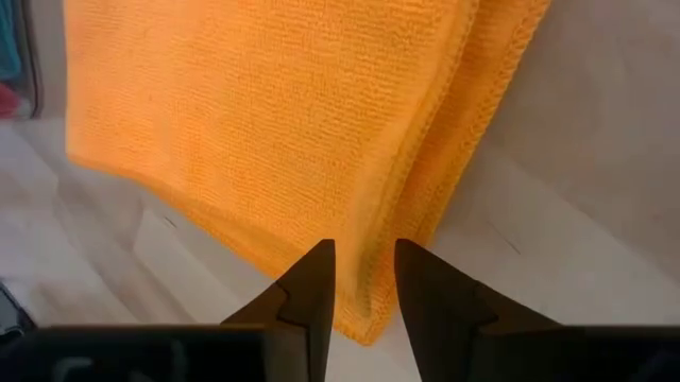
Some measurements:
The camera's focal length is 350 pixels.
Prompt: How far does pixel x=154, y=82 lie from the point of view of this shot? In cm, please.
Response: 15.4 cm.

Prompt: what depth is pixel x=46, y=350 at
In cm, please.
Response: 3.5 cm.

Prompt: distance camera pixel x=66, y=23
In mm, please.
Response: 164 mm.

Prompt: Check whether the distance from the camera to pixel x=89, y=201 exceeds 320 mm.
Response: No.

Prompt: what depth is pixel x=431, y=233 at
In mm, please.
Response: 119 mm.

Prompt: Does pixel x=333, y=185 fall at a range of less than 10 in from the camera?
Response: Yes.

